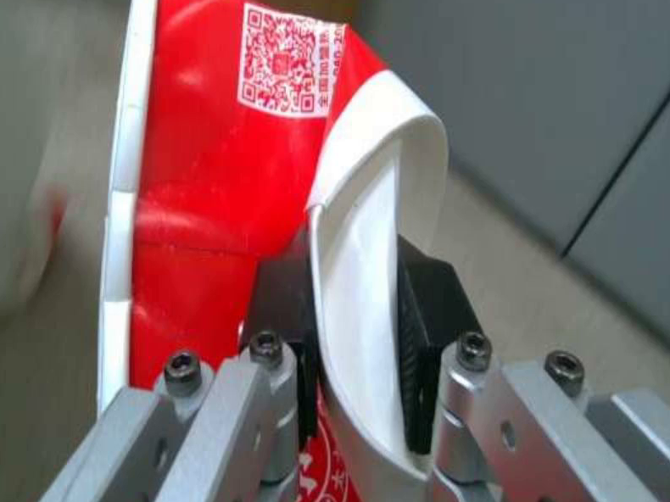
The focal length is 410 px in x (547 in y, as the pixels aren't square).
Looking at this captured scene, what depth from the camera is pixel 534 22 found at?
72.3 centimetres

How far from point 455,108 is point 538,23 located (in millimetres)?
184

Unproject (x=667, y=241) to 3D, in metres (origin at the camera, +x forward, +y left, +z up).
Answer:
(0.694, -0.537, 0.012)

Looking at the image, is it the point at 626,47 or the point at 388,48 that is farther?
the point at 388,48

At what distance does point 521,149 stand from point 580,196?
11.9 cm

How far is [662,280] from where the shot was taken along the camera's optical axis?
703 millimetres

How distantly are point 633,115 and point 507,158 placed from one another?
0.657ft

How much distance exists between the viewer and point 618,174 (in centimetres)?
71.3

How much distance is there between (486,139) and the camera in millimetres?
832

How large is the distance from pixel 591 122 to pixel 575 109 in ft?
0.10

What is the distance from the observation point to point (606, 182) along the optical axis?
0.72 m

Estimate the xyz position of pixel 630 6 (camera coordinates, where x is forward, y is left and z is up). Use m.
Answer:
(0.640, -0.442, 0.275)

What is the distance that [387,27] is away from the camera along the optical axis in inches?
35.25

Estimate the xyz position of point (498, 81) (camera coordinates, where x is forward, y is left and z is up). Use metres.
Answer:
(0.787, -0.303, 0.237)

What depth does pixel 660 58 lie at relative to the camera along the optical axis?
25.09 inches

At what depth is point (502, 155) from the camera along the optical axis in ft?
2.70

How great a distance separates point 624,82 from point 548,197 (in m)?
0.18

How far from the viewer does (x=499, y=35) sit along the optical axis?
76.4 centimetres

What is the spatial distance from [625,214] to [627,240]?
0.113ft
